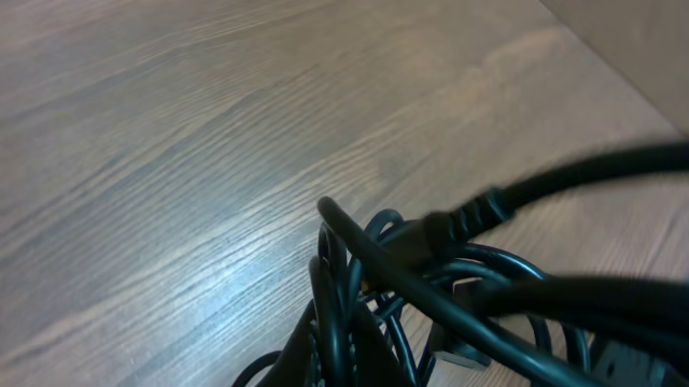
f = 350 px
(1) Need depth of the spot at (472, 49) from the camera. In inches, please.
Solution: About 22.2 inches.
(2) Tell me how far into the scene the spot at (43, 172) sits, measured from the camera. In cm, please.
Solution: About 33.6 centimeters.
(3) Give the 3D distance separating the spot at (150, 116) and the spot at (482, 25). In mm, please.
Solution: About 540 millimeters.
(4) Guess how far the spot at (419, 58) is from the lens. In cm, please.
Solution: About 52.5 centimeters.
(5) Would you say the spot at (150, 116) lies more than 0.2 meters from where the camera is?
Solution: Yes.
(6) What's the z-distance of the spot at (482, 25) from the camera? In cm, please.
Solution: About 59.7 centimeters.
